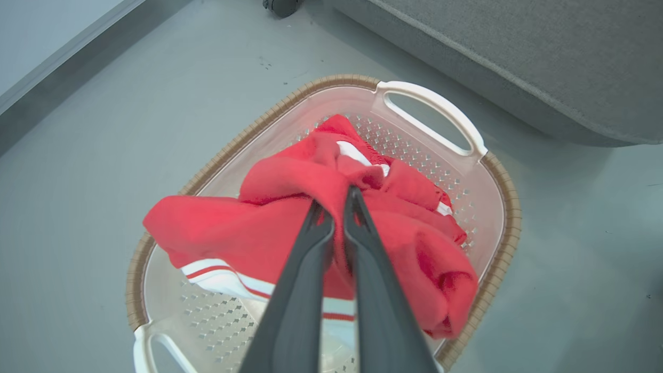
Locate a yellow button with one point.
not in this picture

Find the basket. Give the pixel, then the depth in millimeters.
502,209, 236 millimetres

